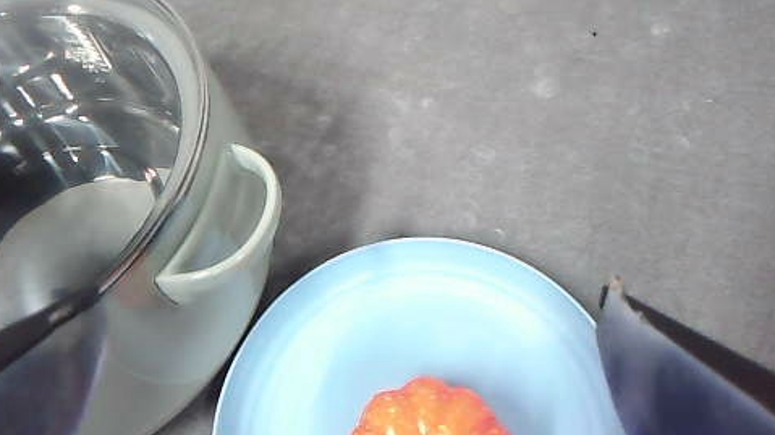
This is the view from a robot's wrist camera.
the plate located at column 356, row 330 approach-axis distance ahead of gripper ... 0.220 metres.
left-right and up-down from the tool axis to the plate located at column 356, row 330 ... Right by 0.003 metres; down by 0.154 metres.
